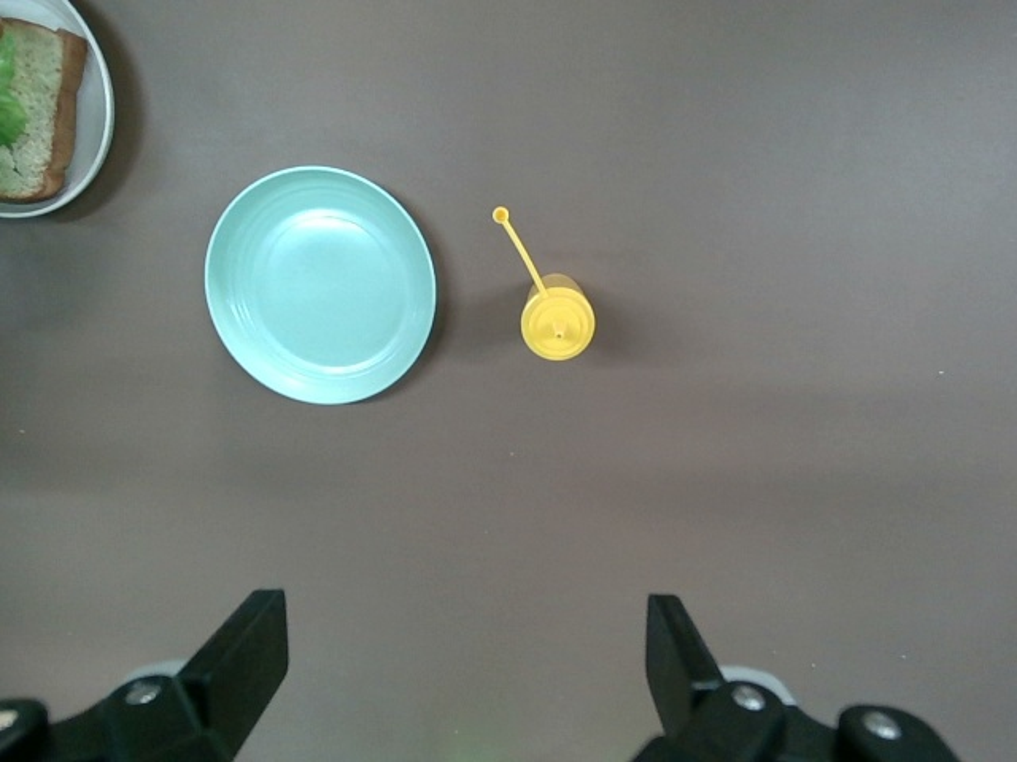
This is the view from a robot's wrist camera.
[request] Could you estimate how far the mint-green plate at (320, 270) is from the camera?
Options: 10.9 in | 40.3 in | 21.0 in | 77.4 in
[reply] 21.0 in
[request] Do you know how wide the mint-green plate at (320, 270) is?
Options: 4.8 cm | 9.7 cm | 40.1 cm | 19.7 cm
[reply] 19.7 cm
